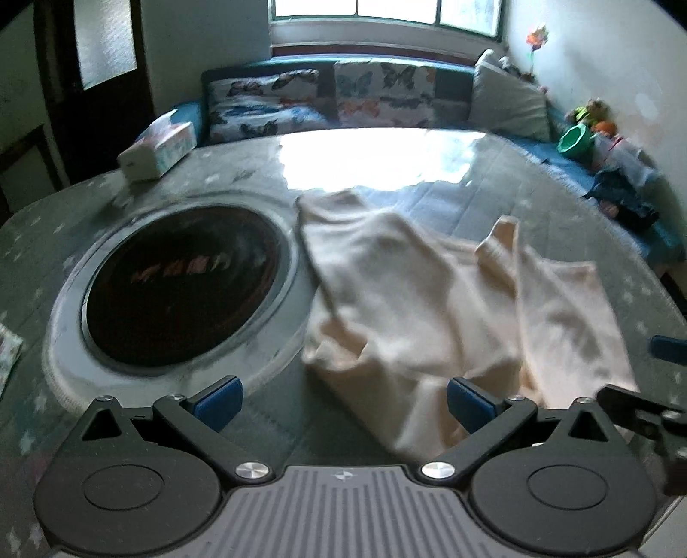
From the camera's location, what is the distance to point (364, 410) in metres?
0.184

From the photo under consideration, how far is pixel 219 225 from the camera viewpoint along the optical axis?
331mm

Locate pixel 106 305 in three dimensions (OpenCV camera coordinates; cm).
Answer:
(-23.8, 0.3, 25.1)

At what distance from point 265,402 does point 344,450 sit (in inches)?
2.34

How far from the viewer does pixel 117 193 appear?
39.9cm

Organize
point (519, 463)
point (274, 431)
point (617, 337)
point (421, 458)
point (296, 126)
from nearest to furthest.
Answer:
point (519, 463), point (421, 458), point (274, 431), point (617, 337), point (296, 126)

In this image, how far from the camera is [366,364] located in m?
0.182

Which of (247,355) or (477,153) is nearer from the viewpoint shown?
(247,355)

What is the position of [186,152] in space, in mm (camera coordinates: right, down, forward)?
(-285, -268, 471)

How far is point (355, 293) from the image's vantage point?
235mm

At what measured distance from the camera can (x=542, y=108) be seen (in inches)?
62.32

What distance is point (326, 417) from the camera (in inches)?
7.52

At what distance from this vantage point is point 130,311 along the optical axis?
248 millimetres

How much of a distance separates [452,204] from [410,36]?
8.370 feet

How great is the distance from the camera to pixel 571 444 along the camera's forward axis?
0.059 m

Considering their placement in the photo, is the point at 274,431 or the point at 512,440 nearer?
the point at 512,440

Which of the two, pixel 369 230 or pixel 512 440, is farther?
pixel 369 230

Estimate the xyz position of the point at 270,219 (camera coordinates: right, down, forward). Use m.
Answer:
(-0.084, -0.092, 0.338)

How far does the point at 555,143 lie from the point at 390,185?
6.683ft

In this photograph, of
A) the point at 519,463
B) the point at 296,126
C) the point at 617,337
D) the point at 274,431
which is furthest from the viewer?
the point at 296,126

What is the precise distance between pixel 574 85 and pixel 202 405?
2710mm

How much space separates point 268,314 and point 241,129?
1443 mm

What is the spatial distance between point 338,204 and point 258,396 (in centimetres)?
22.6
